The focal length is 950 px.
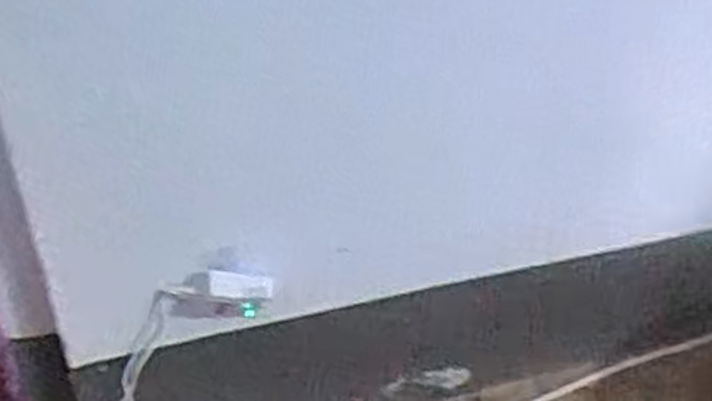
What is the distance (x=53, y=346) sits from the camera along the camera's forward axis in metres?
1.424

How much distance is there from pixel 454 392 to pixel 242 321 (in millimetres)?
510

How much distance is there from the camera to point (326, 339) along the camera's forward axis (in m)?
1.697

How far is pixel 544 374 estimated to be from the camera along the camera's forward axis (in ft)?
5.715

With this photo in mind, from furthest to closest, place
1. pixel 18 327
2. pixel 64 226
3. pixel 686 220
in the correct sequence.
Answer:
1. pixel 686 220
2. pixel 18 327
3. pixel 64 226

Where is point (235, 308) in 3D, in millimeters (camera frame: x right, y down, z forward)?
(-174, 157, 1394)

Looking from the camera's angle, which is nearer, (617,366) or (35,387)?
(35,387)

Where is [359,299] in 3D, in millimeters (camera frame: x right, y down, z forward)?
(6, 153, 1471)

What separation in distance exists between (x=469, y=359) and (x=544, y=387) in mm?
159

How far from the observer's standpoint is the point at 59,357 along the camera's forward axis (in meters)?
1.444

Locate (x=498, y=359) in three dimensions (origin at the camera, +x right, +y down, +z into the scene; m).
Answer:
(0.259, 0.290, 1.728)

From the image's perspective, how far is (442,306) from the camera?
1660 millimetres

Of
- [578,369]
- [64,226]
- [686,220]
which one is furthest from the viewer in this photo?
[578,369]

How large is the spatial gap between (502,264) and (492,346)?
234mm

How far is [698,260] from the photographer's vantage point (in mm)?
1612

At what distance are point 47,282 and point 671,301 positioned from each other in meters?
1.048

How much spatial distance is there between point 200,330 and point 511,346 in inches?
23.32

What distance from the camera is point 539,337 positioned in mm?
1695

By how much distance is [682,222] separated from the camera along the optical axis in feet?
5.177

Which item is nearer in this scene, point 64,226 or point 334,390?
point 64,226

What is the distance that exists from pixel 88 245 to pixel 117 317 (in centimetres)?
15.1

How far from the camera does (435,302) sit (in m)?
1.651

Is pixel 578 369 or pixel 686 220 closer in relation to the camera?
pixel 686 220
